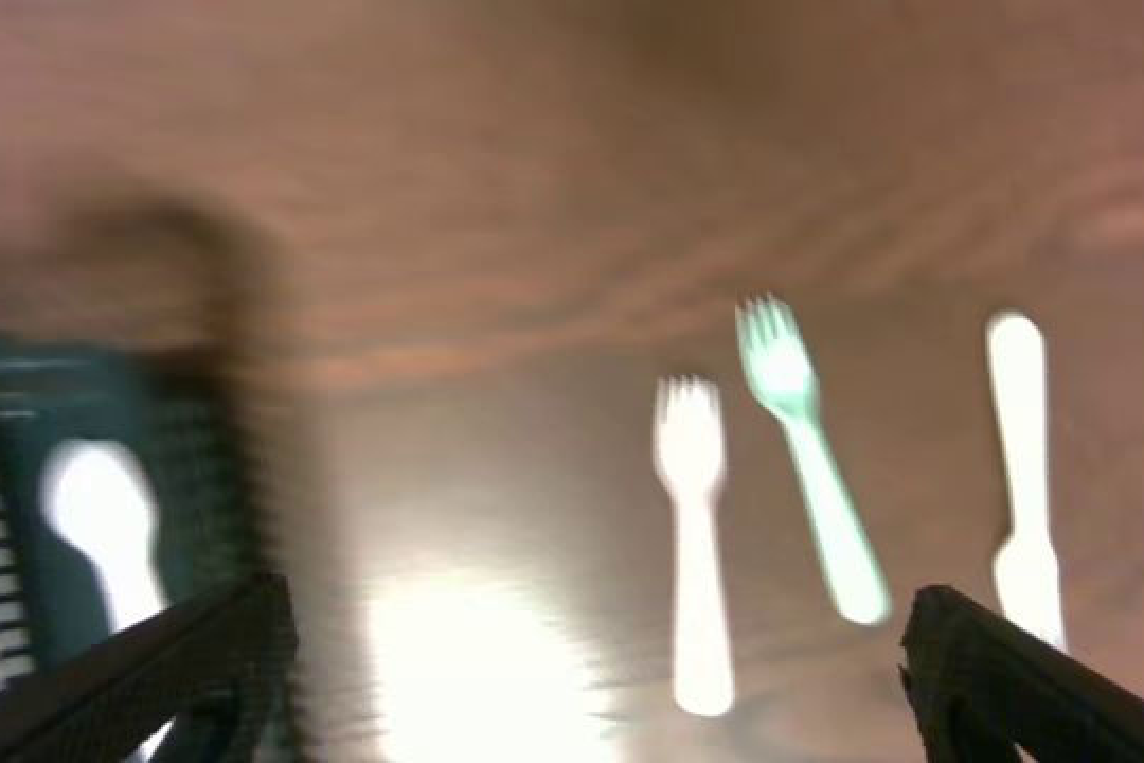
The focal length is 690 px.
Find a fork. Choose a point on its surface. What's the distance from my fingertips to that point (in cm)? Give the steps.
Where the fingertips would meet: pixel (591, 631), depth ≈ 9.5 cm
Fork: pixel (776, 361), depth ≈ 31.9 cm
Forward = object depth − fingertip depth = 31.9 − 9.5 = 22.4 cm
Right of the fingertips ≈ 8.5 cm
Down from the fingertips ≈ -4.3 cm
Straight-line distance = √(forward² + right² + down²) = √(22.4² + 8.5² + (-4.3)²) = 24.3 cm
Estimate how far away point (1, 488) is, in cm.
30.1
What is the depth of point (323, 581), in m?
0.322
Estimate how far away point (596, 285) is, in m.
0.316
